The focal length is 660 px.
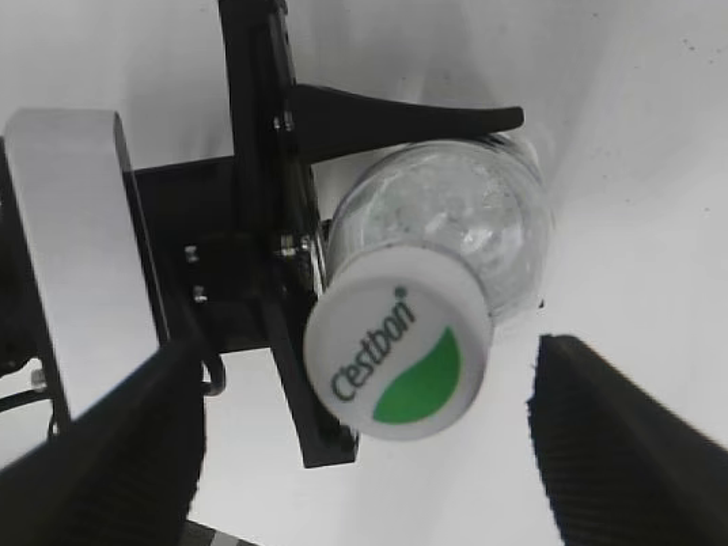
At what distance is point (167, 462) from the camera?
0.337 feet

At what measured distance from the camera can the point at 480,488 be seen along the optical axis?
302mm

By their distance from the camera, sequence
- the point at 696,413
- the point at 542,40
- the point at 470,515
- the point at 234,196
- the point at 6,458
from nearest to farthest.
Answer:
the point at 234,196 < the point at 542,40 < the point at 696,413 < the point at 470,515 < the point at 6,458

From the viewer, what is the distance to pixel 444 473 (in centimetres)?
30.4

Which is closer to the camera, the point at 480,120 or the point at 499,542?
the point at 480,120

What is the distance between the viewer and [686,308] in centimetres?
25.6

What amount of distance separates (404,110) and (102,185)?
0.300 feet

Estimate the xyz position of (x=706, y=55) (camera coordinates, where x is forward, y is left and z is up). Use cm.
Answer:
(22.8, -11.9, 7.6)

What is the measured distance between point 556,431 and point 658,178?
16.8 centimetres

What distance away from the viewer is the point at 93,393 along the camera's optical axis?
0.459 ft

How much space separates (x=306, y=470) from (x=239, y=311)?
15.4cm

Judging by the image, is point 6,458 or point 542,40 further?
point 6,458

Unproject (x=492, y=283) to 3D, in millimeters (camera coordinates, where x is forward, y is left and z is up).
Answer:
(163, -31, -2)

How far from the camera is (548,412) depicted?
111 millimetres

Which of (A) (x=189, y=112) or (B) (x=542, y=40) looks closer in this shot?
(B) (x=542, y=40)

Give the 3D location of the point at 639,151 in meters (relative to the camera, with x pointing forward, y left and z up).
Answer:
(0.243, -0.101, 0.045)

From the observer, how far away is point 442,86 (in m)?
0.255

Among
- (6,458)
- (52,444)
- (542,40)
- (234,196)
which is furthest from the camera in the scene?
(6,458)

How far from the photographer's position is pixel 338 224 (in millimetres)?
162

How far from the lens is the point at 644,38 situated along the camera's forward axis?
0.761 feet

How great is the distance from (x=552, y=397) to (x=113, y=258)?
88 millimetres

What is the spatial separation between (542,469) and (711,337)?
174mm

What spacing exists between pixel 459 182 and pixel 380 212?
0.067 feet
